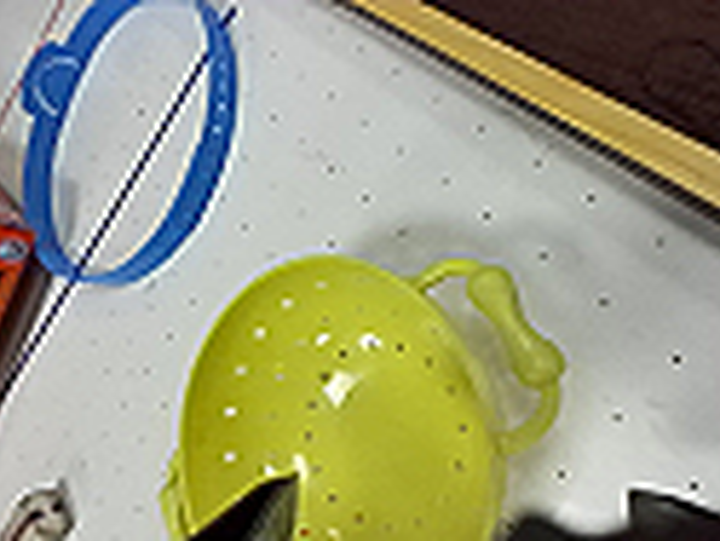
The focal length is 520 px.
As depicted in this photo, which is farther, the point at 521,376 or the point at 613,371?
the point at 613,371

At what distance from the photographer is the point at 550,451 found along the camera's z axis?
16.6 centimetres

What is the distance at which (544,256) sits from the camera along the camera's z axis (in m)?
0.18

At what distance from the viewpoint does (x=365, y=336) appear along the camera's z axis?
191mm

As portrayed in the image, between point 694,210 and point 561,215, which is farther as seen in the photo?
point 561,215

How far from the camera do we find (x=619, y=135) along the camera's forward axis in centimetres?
15.4

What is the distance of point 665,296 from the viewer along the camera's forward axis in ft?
0.50

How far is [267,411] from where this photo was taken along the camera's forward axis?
202mm

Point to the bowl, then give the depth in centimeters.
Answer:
(336, 405), 20.2 centimeters

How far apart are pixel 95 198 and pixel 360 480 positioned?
27.2 centimetres

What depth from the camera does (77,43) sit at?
15.05 inches

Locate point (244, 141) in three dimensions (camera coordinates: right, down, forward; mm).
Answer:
(-60, -68, 276)

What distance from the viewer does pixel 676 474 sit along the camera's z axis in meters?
0.14

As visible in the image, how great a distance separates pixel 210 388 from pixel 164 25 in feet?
0.85

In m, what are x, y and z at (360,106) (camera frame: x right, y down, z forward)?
(0.000, -0.074, 0.234)

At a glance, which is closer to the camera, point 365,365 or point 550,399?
point 550,399

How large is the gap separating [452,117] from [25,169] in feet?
1.10

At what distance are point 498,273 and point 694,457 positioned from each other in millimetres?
77
